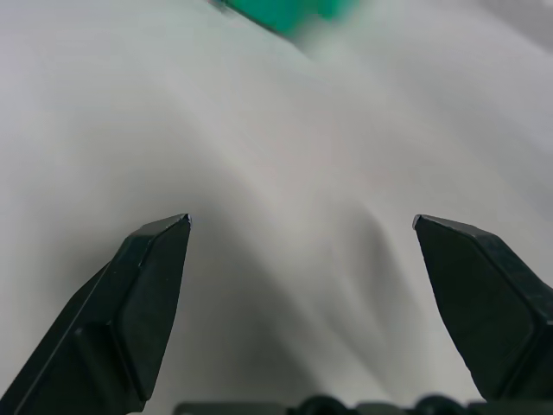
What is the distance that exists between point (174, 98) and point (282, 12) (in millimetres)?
65

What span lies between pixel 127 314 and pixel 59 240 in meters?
0.058

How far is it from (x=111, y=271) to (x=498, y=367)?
79mm

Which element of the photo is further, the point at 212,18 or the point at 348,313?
the point at 212,18

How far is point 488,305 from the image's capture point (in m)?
0.069

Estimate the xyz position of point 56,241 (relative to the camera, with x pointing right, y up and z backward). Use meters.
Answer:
(-0.067, -0.010, -0.104)

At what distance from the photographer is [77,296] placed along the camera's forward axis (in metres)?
0.064

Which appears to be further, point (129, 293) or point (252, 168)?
point (252, 168)

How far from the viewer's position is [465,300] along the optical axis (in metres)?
0.077

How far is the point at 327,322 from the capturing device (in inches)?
4.29

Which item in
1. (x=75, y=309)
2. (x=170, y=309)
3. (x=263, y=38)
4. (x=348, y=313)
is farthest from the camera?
(x=263, y=38)

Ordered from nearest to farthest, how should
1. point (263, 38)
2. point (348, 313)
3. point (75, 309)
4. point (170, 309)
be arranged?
point (75, 309) → point (170, 309) → point (348, 313) → point (263, 38)

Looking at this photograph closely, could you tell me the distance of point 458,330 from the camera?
8.0 centimetres

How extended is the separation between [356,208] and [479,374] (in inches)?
2.81

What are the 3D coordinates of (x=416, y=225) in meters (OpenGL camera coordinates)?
(0.044, -0.005, -0.108)

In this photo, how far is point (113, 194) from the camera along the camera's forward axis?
0.380ft

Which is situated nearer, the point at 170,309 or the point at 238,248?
the point at 170,309

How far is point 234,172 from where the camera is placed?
13.1 centimetres

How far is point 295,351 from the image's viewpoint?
4.00 inches

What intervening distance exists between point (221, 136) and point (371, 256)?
7.5 cm

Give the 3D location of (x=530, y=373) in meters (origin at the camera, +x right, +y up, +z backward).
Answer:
(0.046, -0.030, -0.061)

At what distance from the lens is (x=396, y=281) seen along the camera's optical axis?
119 mm
